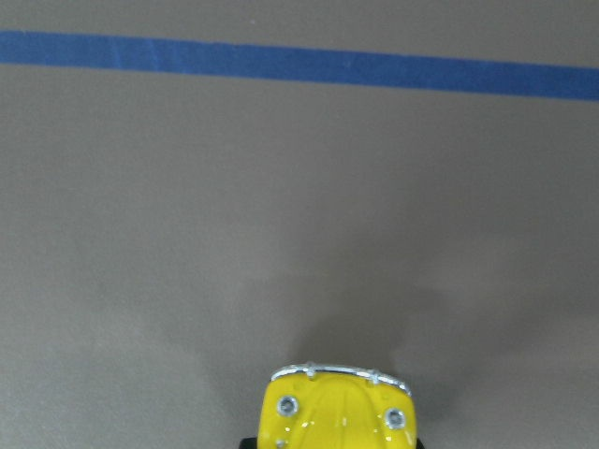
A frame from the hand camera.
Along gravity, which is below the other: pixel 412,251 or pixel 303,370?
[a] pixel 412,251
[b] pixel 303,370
[a]
